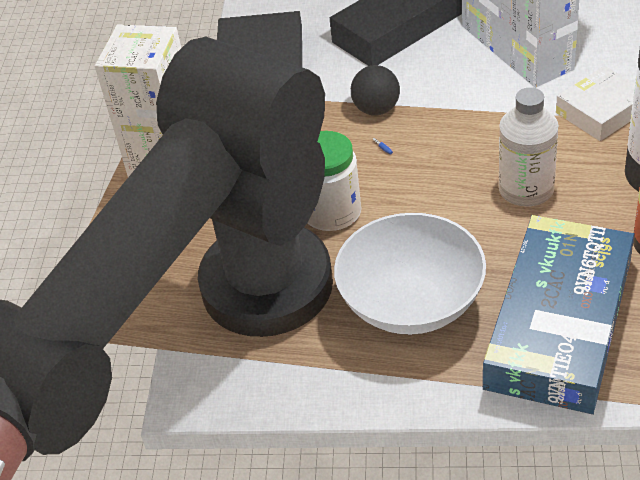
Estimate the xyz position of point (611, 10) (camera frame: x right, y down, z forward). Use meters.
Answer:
(0.388, -0.306, 1.542)

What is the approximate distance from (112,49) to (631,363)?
641 millimetres

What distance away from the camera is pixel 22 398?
1.012 m

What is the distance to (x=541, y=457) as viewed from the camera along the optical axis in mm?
1934

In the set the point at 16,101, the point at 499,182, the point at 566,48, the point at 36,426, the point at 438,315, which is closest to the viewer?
the point at 36,426

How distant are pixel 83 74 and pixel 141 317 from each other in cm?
166.2

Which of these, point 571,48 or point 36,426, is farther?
point 571,48

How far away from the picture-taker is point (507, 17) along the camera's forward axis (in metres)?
1.433

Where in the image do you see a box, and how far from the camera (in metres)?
[598, 103], 1.372 metres

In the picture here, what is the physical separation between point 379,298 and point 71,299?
341mm

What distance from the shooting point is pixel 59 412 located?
1045mm

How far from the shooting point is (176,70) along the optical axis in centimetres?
106.8

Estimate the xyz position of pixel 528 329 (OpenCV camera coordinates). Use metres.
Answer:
(0.204, 0.087, 1.131)

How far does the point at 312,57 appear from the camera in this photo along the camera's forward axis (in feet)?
5.042

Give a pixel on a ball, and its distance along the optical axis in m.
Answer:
(375, 90), 1.396 m

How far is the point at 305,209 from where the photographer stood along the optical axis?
3.755ft

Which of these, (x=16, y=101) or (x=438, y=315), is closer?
(x=438, y=315)

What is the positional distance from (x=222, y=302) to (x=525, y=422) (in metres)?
0.332

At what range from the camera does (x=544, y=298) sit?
1155 mm
